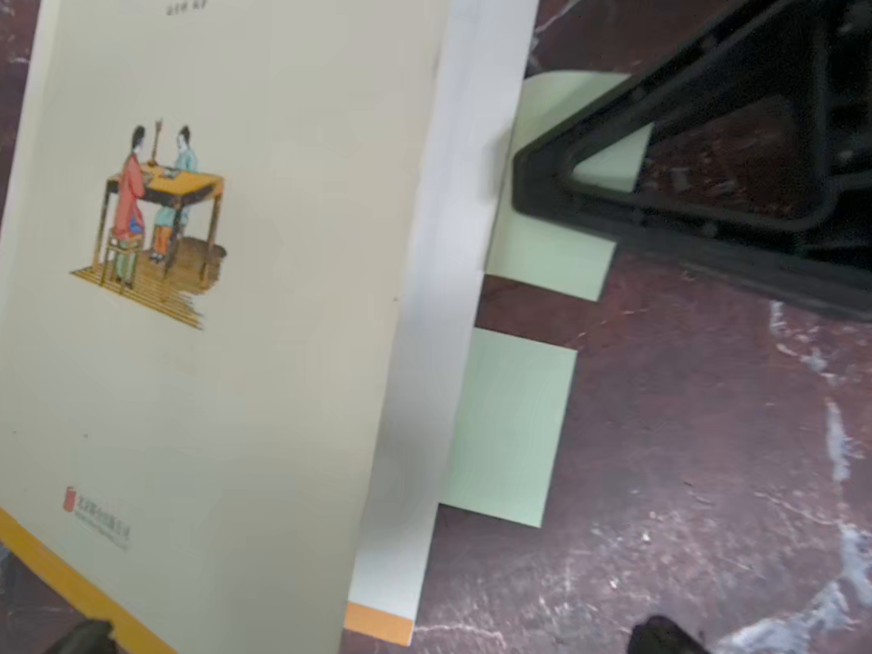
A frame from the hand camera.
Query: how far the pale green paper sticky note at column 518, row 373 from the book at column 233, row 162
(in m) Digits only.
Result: 0.098
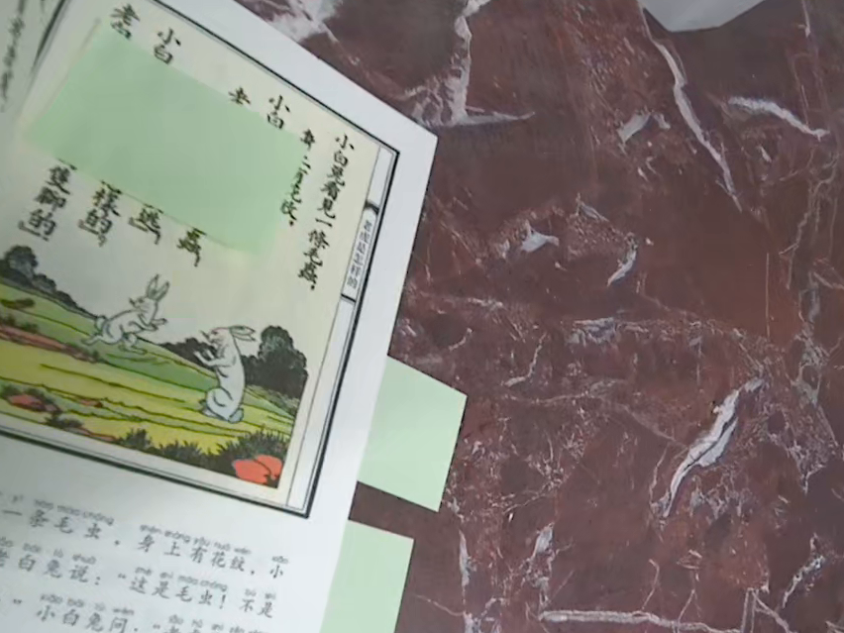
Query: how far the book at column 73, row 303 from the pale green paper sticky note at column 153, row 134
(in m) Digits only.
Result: 0.066
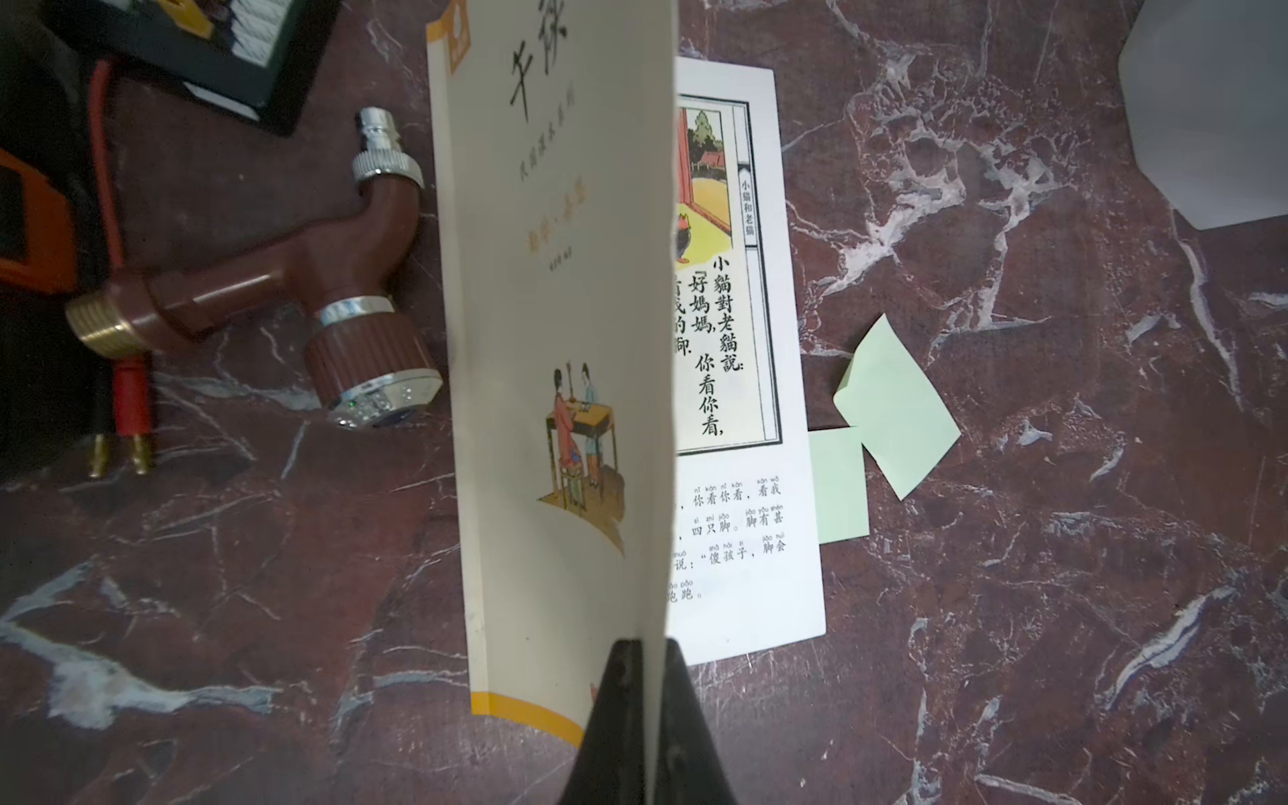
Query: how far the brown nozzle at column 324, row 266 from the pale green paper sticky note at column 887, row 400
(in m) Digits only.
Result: 0.253
